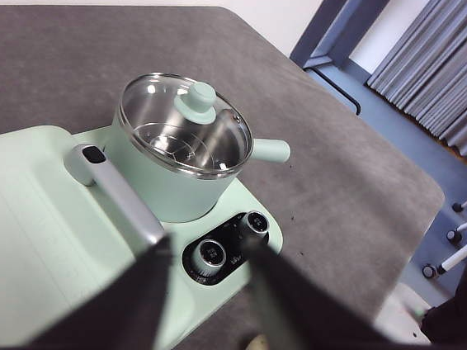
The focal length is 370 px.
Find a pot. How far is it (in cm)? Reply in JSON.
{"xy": [191, 155], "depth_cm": 42.6}
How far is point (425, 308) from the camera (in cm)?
55.9
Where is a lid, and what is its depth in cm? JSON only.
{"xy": [191, 125], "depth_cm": 42.5}
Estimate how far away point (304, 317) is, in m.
0.074
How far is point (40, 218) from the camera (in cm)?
32.7
